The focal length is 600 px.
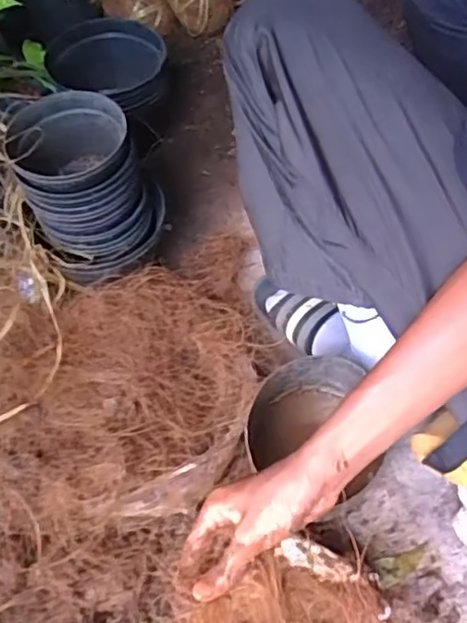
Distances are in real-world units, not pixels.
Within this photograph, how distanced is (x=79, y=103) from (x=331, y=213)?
0.361 metres

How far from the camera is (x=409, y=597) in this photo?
69.0 cm

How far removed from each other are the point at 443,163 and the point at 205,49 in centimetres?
75.9

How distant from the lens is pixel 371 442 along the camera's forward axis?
1.572 feet

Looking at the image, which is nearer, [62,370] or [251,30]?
[251,30]

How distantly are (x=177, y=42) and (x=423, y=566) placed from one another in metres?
0.912

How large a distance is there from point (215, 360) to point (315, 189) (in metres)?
0.322

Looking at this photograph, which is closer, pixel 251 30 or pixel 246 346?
pixel 251 30

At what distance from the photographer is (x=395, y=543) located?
72.2 cm

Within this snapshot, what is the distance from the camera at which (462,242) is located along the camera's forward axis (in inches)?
19.08

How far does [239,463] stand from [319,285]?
0.251 m

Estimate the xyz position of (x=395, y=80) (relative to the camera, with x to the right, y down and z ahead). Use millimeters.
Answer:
(127, -181, 444)

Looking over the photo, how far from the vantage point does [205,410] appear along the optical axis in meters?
0.719

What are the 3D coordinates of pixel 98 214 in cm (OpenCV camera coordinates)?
(-15.2, -11.3, 68.9)

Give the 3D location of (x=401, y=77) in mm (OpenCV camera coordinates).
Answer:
(133, -185, 445)

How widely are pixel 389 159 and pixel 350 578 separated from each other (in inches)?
18.43

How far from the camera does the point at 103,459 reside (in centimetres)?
66.5

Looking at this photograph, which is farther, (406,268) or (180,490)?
(180,490)

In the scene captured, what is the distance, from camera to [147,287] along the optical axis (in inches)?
30.95

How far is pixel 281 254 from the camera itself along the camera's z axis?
2.102 ft

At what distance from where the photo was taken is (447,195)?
18.62 inches

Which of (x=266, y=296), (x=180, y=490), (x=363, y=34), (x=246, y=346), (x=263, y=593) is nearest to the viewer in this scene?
(x=363, y=34)

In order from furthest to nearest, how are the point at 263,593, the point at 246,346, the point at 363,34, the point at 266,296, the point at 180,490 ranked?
the point at 266,296
the point at 246,346
the point at 180,490
the point at 263,593
the point at 363,34
